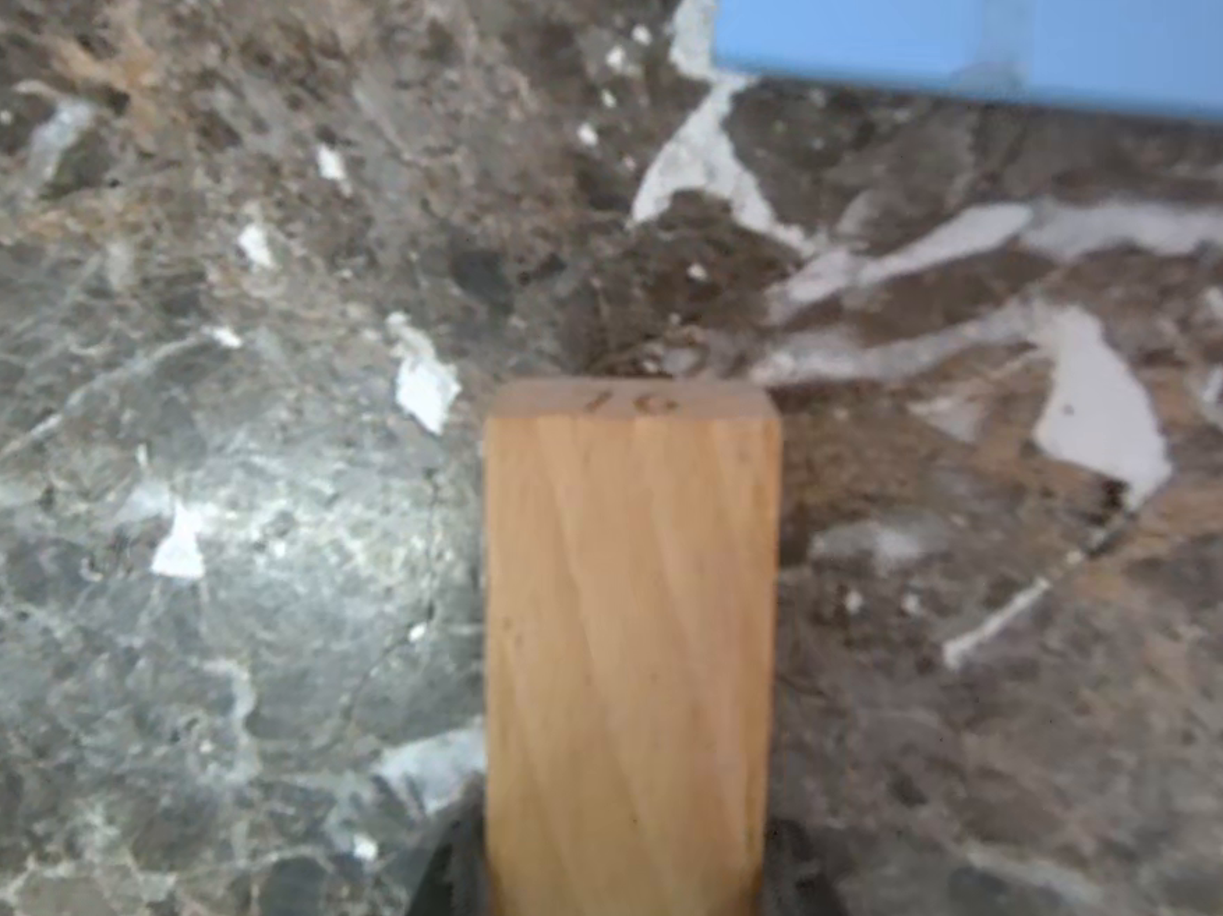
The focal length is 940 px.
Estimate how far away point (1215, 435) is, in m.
0.097
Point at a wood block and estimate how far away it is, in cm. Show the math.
Position in the image: (632, 470)
Endpoints: (488, 778), (764, 778)
Size in pixels = 764 - 488 = 276 px
Real size ≈ 2.3 cm
Distance = focal length * real size / size in pixels = 940 * 2.3 / 276 = 7.8 cm
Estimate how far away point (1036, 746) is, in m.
0.105
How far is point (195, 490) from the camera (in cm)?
10.7
